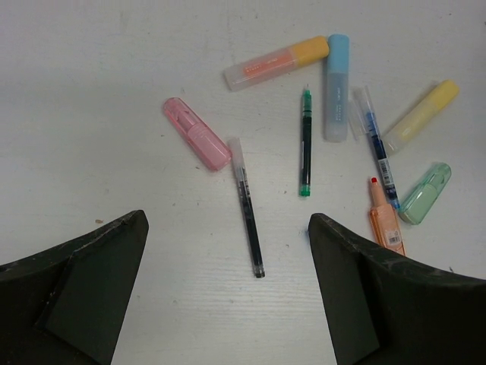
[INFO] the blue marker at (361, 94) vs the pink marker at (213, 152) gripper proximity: The pink marker.
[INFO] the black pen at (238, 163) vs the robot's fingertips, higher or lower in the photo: Higher.
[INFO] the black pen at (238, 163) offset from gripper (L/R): Right by 0.6 centimetres.
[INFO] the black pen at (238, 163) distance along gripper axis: 12.8 centimetres.
